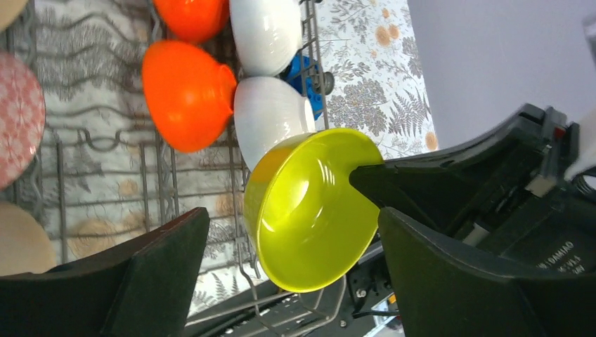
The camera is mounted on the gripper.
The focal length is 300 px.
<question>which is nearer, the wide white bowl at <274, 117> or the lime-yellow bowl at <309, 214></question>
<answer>The lime-yellow bowl</answer>
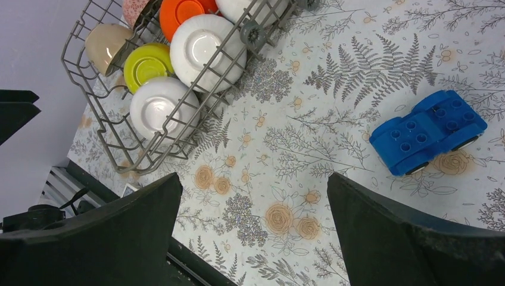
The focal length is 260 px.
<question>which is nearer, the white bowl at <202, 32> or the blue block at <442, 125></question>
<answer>The blue block</answer>
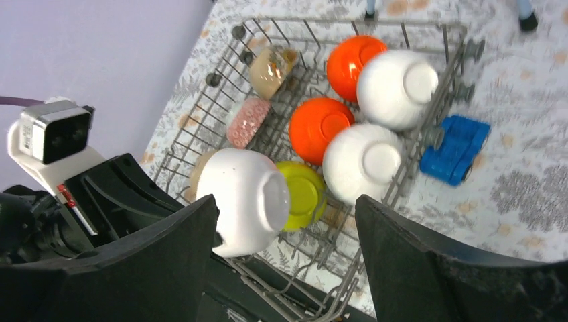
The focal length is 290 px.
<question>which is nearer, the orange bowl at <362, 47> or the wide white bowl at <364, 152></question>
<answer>The wide white bowl</answer>
